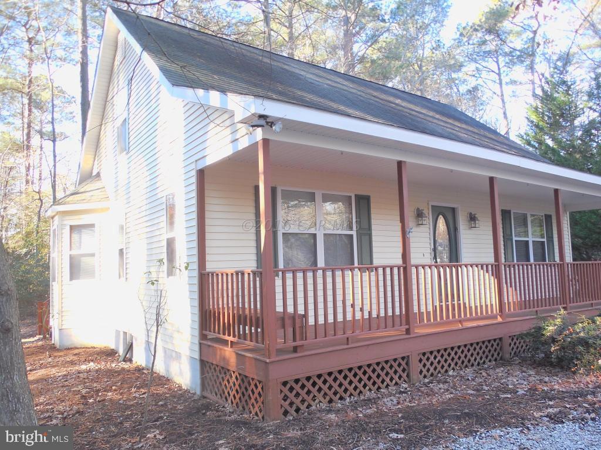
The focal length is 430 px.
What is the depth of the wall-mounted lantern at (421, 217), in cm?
850.4
